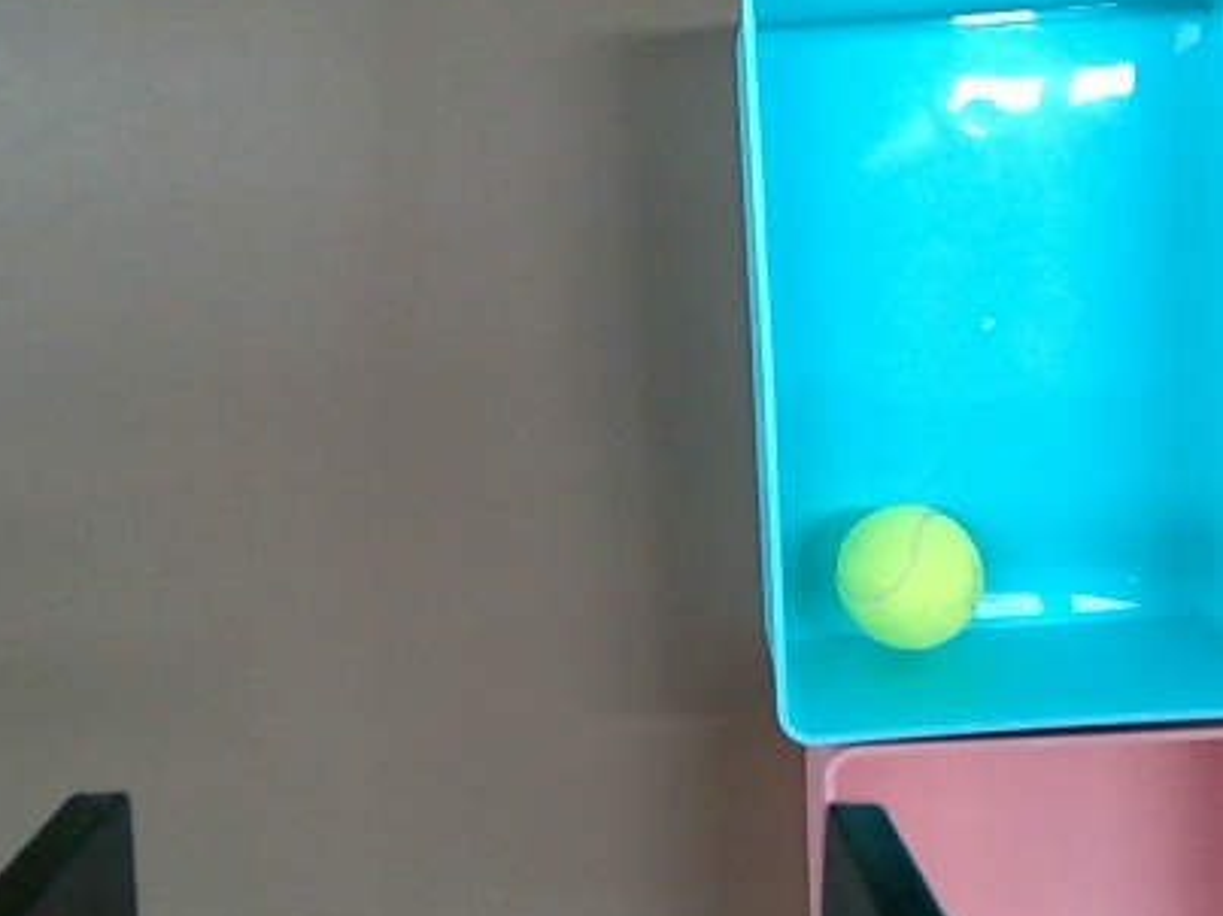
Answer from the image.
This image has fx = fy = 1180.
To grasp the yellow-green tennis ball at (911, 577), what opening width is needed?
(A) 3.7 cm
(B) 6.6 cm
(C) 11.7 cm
(B)
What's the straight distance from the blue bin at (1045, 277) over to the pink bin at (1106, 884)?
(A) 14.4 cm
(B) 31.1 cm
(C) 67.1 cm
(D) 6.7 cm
(B)
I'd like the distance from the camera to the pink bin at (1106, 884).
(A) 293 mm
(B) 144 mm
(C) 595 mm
(C)
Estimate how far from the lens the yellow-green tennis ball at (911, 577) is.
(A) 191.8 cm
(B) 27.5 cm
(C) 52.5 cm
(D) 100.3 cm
(C)
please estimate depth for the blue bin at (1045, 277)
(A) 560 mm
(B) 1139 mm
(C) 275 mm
(A)
